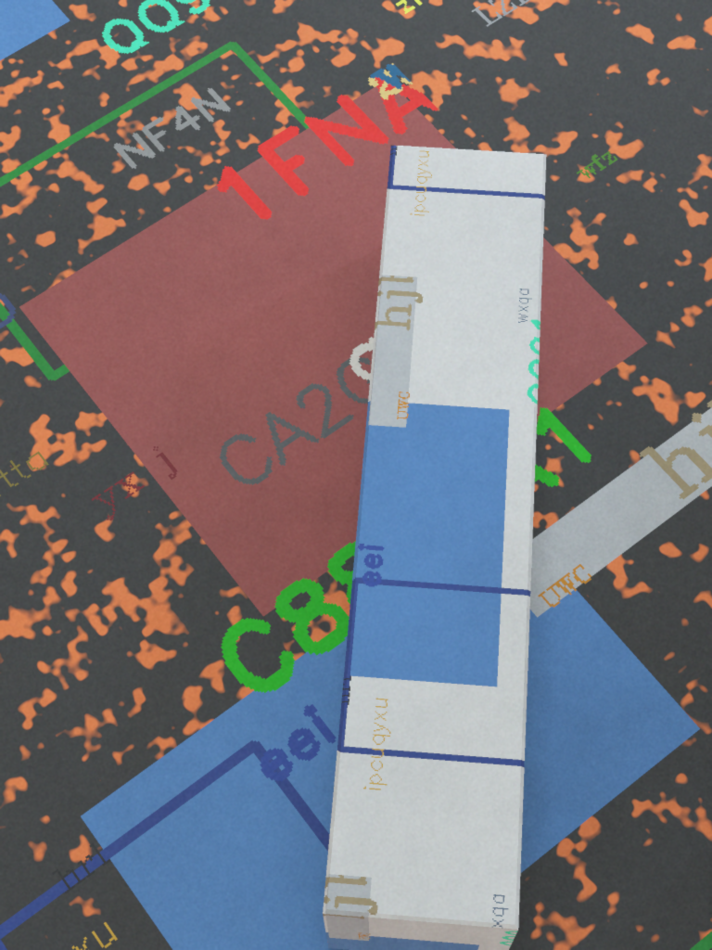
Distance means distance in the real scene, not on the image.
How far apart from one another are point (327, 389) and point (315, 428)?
13 mm

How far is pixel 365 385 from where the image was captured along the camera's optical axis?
1.453 feet

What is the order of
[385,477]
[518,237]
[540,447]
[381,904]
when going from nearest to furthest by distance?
[381,904]
[385,477]
[518,237]
[540,447]

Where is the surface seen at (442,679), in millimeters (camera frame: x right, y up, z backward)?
(20, -46, -356)

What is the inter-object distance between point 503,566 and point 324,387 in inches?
3.86

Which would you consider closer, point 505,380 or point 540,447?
point 505,380

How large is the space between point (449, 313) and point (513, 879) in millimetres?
142

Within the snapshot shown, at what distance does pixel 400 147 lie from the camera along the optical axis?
420mm

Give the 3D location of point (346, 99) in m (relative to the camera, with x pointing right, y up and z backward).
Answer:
(-0.003, 0.116, -0.487)

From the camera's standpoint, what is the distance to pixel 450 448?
15.02 inches

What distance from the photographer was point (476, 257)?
0.41 meters

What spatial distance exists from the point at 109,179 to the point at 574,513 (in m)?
0.17

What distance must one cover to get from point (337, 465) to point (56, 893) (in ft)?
0.44

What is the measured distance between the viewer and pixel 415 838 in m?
0.34

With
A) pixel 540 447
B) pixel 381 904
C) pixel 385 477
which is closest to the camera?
pixel 381 904

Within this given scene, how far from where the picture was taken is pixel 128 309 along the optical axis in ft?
1.49

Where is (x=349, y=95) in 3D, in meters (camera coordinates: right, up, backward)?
(-0.002, 0.118, -0.487)

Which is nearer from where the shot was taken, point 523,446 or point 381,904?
point 381,904

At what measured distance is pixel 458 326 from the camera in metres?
0.40

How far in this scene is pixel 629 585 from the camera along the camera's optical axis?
1.365 ft

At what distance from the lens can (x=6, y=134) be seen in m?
0.48

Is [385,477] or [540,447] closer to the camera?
[385,477]
